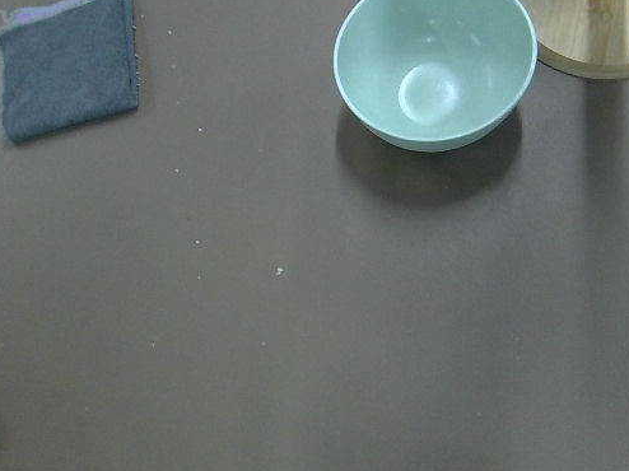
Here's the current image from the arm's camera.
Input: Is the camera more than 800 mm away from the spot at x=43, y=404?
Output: no
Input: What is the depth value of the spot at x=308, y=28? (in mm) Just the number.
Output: 486
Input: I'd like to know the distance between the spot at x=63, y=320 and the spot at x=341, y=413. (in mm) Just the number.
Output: 226
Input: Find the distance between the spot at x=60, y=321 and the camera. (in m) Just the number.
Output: 0.46
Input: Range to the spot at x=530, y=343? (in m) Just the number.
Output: 0.38
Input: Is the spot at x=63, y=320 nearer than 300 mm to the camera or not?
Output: no
